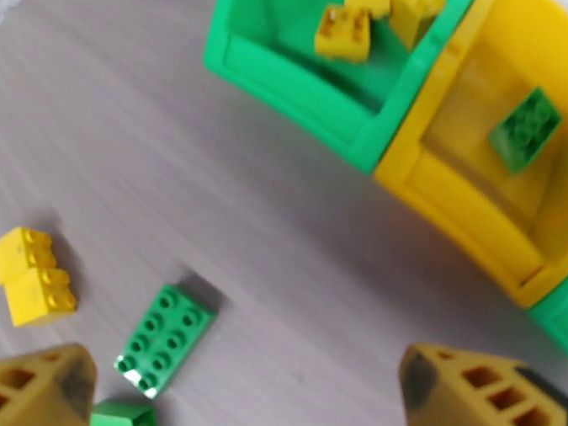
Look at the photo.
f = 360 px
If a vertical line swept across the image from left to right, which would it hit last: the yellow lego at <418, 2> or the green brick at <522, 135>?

the green brick

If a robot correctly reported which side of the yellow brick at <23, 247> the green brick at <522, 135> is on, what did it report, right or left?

right

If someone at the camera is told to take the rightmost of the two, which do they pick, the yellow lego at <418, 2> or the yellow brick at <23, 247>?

the yellow lego

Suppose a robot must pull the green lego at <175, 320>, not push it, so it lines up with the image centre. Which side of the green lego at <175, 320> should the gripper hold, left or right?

right

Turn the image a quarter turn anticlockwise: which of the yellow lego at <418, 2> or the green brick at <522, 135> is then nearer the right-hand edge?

the green brick

